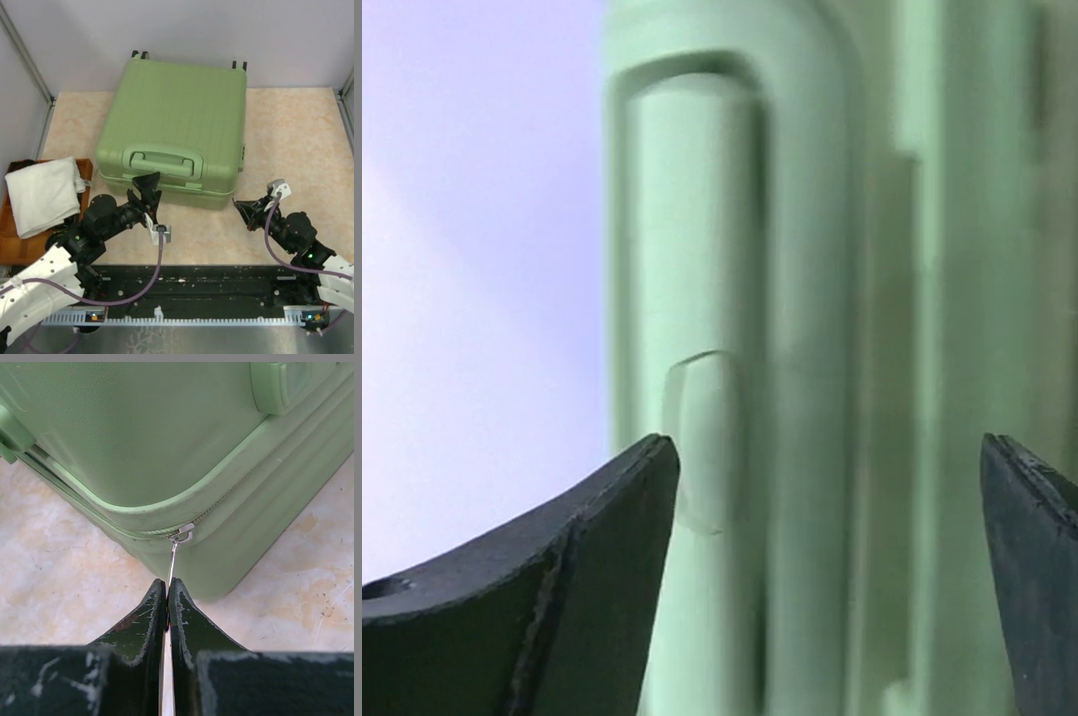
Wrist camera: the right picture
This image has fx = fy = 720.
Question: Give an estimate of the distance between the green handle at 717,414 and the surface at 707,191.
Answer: Around 0.05 m

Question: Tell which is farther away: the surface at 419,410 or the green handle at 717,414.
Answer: The surface at 419,410

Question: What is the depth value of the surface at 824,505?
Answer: Around 0.16 m

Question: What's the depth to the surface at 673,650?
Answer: Around 0.17 m

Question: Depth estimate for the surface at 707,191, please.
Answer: Around 0.16 m

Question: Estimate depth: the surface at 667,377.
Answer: Around 0.17 m

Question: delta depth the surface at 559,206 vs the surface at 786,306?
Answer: Around 0.51 m

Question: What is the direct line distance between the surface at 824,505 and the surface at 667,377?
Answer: Around 0.05 m

